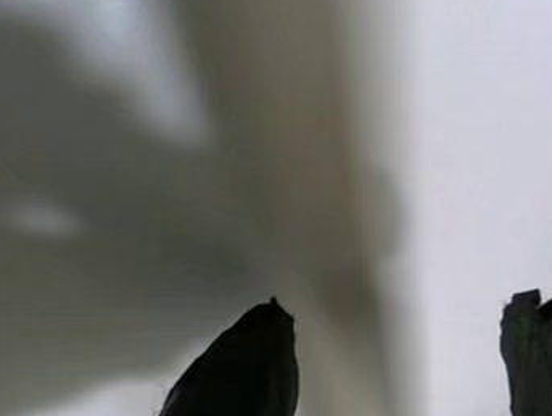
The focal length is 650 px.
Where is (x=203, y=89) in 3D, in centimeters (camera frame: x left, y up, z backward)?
(0.9, 1.5, -8.6)

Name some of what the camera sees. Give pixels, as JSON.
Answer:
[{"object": "white rib", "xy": [295, 197]}]

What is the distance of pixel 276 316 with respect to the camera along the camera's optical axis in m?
0.088

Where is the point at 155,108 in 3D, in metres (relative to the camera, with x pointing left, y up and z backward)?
(0.015, 0.012, -0.086)

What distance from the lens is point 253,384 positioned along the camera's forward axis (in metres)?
0.075

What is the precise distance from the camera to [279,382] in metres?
0.082

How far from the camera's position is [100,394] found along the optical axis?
10.4cm

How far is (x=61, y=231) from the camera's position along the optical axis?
8.9cm

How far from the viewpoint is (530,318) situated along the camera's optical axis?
0.276ft

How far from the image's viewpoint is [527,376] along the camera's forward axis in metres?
0.083

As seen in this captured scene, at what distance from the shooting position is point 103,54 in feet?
0.263
